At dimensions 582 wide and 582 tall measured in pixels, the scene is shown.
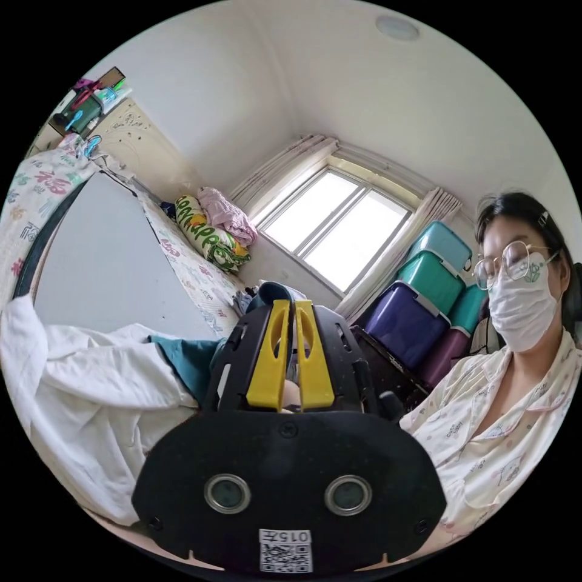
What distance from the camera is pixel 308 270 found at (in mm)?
2240

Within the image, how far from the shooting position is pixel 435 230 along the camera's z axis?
1.229 m

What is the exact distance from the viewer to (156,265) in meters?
0.614

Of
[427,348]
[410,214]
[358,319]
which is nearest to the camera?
[427,348]

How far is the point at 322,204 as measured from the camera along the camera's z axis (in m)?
2.712

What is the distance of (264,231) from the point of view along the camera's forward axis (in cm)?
276.6

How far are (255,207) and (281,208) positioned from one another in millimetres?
522

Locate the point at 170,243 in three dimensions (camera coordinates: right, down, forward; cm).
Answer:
(-94.1, -40.8, 106.3)

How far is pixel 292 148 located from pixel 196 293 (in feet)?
11.161

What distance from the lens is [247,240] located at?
224.5cm

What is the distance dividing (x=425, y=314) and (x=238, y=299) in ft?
4.542

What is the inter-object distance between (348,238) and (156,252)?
246.4 cm

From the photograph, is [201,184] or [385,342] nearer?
[385,342]

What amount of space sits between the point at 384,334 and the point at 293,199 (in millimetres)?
2712

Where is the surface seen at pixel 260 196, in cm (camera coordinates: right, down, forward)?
(-54.1, -165.5, 250.8)

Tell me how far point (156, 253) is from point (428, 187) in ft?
11.562

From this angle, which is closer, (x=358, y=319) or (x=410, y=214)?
(x=358, y=319)

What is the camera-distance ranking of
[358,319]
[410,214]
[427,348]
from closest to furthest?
[427,348] → [358,319] → [410,214]

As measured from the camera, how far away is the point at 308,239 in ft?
8.529

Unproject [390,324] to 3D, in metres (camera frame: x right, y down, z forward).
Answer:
(0.764, 0.213, 1.206)

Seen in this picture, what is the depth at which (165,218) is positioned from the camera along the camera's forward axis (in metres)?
1.571

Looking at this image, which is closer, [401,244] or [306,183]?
[401,244]

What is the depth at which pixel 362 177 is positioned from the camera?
2515 mm
